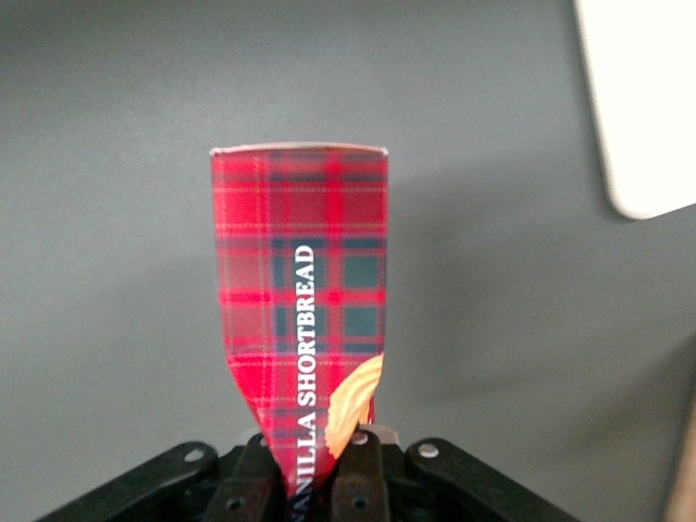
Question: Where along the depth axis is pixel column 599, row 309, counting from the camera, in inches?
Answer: 16.7 in

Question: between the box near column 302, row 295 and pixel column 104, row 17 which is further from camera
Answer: Pixel column 104, row 17

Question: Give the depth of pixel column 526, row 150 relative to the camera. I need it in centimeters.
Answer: 38.5 cm

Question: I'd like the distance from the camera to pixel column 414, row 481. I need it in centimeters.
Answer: 10.5 cm

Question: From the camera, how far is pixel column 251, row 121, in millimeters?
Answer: 368 mm

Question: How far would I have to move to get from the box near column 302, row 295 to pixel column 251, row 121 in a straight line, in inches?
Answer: 12.2 in

